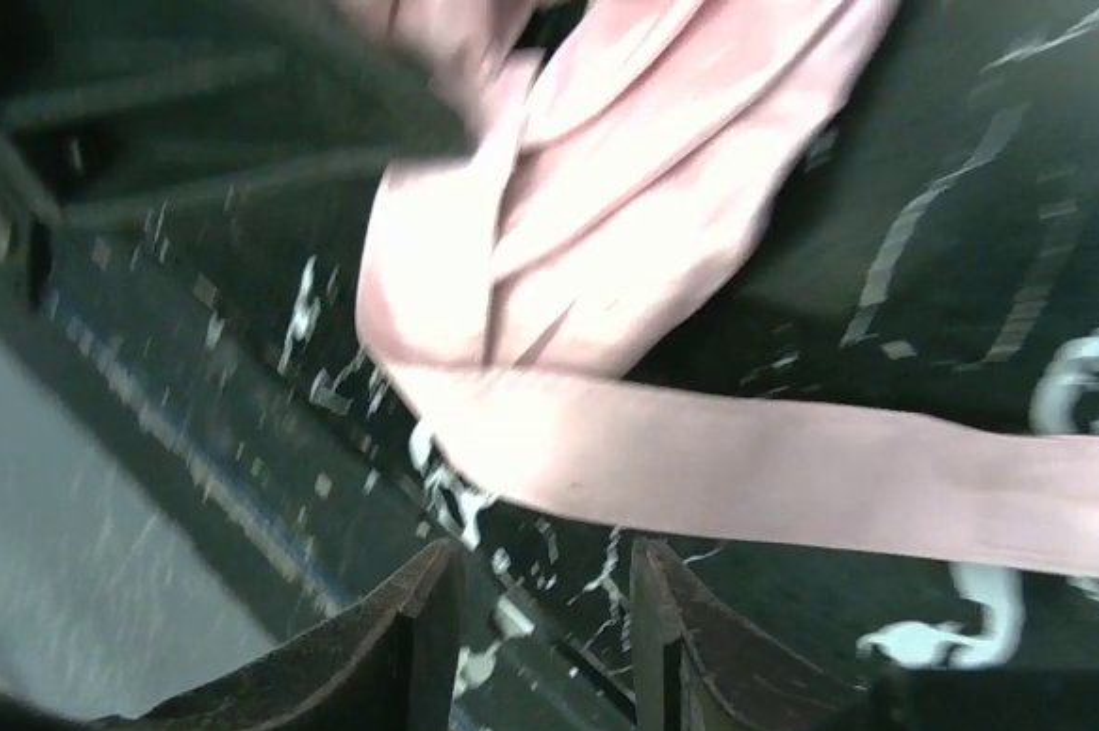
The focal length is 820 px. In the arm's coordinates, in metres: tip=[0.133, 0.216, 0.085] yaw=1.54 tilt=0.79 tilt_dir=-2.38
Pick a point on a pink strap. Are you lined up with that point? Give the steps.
Pink strap: pixel (843, 473)
Where the gripper would land if it went straight down: (612, 515)
Offset right in the image ≈ 0.038 m
Offset up in the image ≈ 0.009 m
Image right, in the arm's axes = (cos(yaw), sin(yaw)) = (cos(1.54), sin(1.54)) = (0.031, 1.000)
Image up, in the arm's axes = (-sin(yaw), cos(yaw)) = (-1.000, 0.031)
Move = offset right · image right + offset up · image up = 0.038 · (0.031, 1.000) + 0.009 · (-1.000, 0.031) = (-0.008, 0.038) m
New position = tip + move = (0.133, 0.216) + (-0.008, 0.038) = (0.125, 0.254) m
Distance to move = √((-0.008)² + 0.038²) = 0.039 m
Lined up (within 0.02 m)? 0.039 ≥ 0.02, so no
